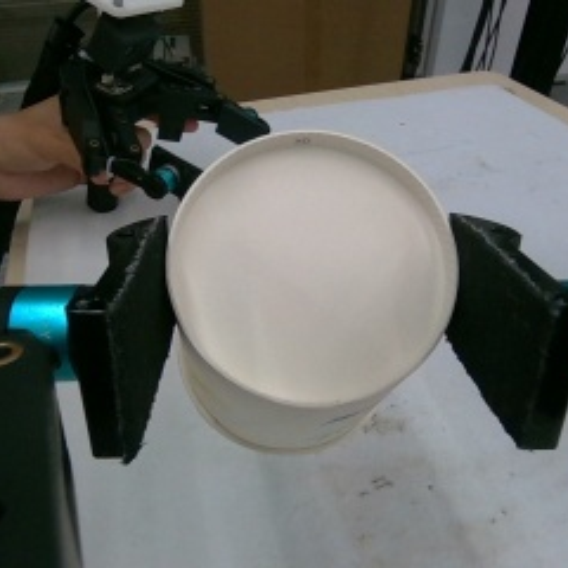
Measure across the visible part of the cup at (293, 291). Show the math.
Actual span ~ 5.3 cm
Edges: (171, 291), (455, 291)
Span in pixels = 455 - 171 = 284 px
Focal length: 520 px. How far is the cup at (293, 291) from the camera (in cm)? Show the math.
Distance from the camera = focal length * actual span / span in pixels = 520 * 5.3 / 284 = 9.7 cm
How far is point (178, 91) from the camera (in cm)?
35.2
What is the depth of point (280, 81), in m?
1.814
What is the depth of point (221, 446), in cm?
24.3
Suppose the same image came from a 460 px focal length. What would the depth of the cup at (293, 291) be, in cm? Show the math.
Distance from the camera = focal length * actual span / span in pixels = 460 * 5.3 / 284 = 8.6 cm
